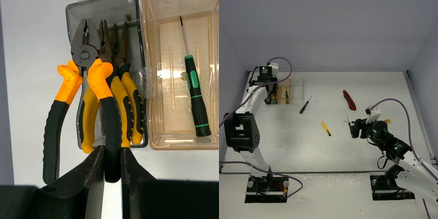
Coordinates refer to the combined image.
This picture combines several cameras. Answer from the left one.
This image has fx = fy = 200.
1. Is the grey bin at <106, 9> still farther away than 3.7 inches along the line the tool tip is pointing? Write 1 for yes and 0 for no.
1
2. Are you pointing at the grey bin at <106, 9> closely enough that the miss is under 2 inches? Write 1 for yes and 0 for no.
1
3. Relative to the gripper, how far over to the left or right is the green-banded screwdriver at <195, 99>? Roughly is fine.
Roughly 4 inches to the right.
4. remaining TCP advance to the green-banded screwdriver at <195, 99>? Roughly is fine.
I'd say 4 inches.
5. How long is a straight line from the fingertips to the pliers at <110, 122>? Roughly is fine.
Approximately 1 inch.
